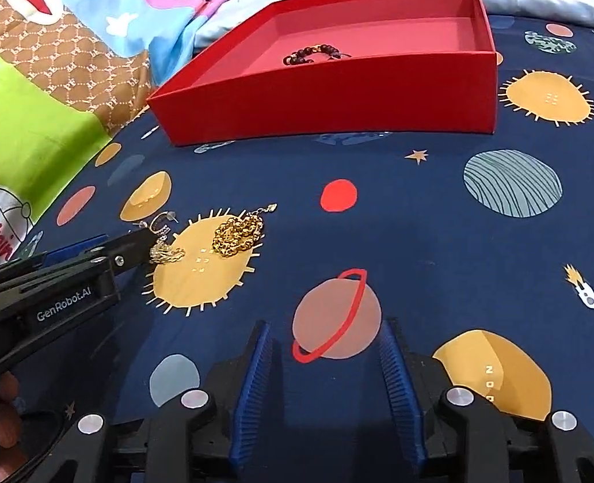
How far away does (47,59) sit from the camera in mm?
345

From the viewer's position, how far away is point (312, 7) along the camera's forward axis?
0.355 meters

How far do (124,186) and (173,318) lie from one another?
157 mm

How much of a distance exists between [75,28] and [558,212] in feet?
1.953

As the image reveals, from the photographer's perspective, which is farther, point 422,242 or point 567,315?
point 422,242

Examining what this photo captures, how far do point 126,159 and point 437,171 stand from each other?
0.277m

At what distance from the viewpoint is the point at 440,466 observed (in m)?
0.061

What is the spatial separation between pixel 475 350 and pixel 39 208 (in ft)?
1.379

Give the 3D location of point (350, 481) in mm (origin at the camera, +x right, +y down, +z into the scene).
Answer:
(16, 77, 95)

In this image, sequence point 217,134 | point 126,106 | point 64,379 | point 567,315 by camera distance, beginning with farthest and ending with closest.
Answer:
point 126,106 → point 217,134 → point 64,379 → point 567,315

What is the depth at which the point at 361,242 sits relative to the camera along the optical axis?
6.13 inches

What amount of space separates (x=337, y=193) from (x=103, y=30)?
51.2 cm

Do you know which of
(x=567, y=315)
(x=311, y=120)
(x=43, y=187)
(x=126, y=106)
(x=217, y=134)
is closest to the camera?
(x=567, y=315)

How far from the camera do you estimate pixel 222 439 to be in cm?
6.9

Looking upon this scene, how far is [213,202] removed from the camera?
0.689 feet

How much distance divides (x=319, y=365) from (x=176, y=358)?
66 millimetres

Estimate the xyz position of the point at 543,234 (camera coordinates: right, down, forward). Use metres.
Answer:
(0.103, -0.003, 0.125)

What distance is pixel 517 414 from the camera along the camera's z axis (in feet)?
0.292

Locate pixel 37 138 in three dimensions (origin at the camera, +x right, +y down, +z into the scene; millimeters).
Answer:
(-290, -113, 307)

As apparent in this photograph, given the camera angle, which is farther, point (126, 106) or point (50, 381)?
point (126, 106)

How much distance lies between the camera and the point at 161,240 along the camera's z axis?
204 millimetres

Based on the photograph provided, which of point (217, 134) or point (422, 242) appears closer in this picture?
point (422, 242)

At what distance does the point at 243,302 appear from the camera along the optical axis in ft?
0.512
